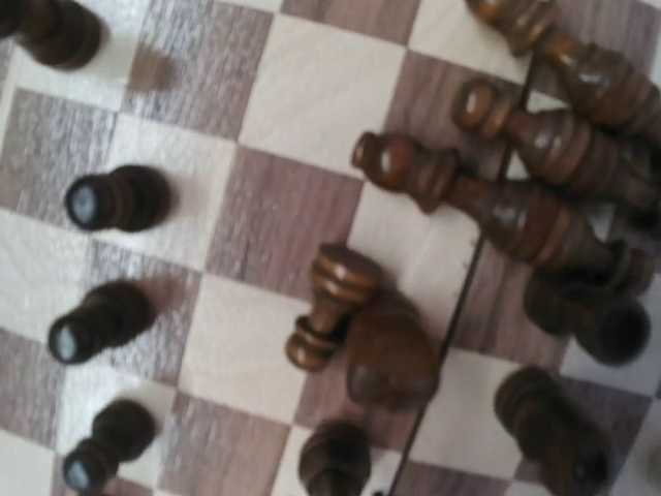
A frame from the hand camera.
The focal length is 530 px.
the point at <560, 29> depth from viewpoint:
4.3 inches
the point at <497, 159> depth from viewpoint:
4.5 inches
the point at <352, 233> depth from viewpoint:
4.6 inches
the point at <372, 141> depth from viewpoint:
4.1 inches
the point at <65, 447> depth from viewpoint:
5.1 inches
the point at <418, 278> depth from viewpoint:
4.7 inches
